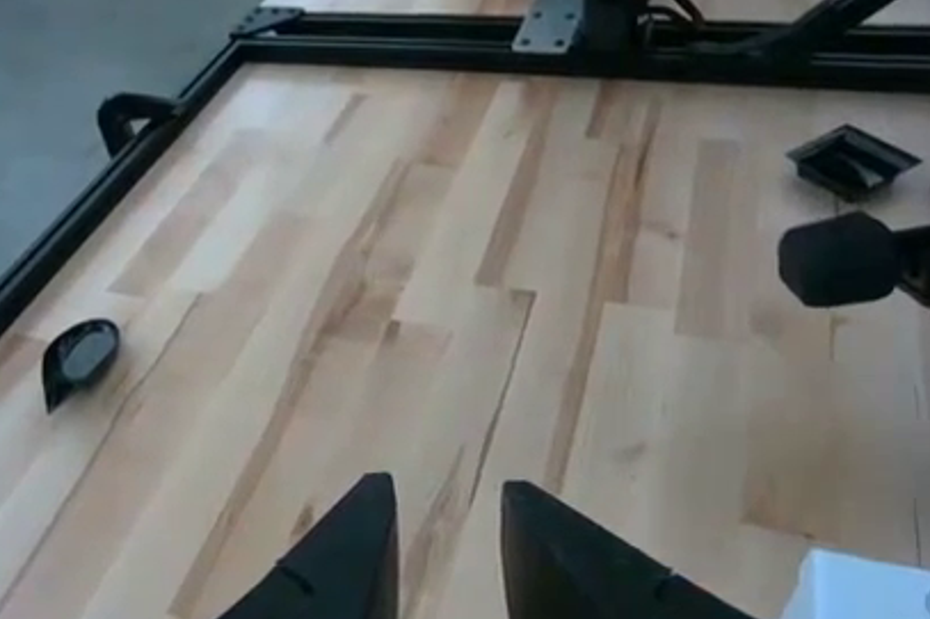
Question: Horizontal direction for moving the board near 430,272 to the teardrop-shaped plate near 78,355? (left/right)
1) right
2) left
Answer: 2)

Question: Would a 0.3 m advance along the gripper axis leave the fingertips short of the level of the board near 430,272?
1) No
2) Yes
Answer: 2)

